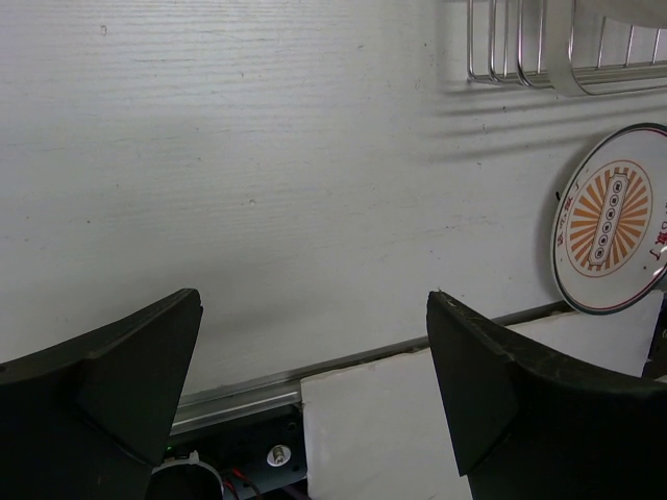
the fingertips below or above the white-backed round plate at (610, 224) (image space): below
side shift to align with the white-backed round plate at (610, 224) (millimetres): right by 274
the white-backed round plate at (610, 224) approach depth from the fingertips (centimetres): 18.5
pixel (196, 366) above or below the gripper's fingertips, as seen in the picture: below
